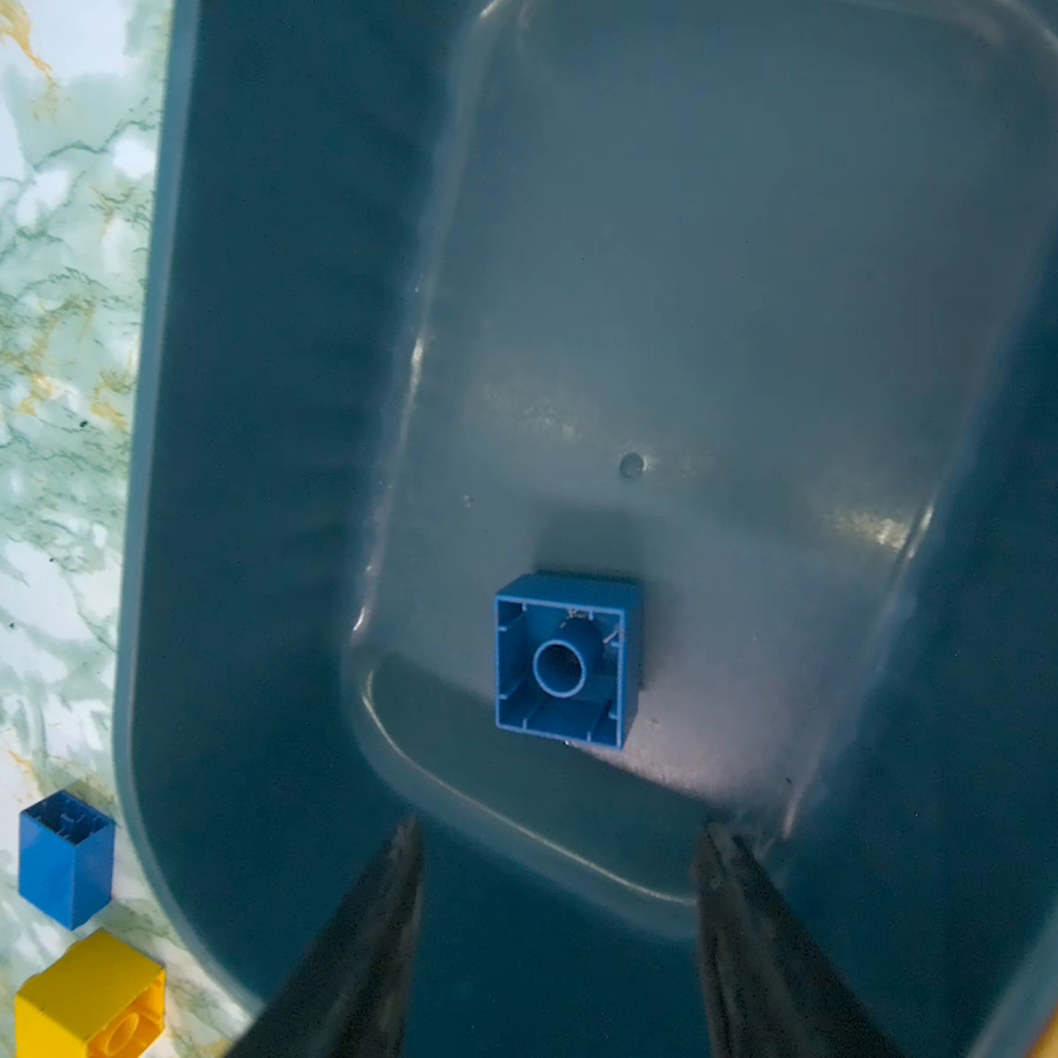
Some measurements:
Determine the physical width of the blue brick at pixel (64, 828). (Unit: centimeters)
3.8 centimetres
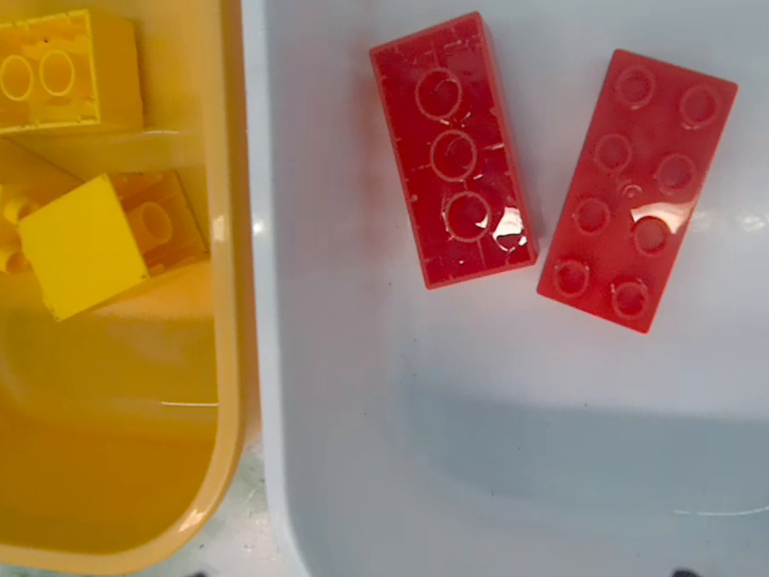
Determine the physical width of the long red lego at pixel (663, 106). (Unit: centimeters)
3.1 centimetres
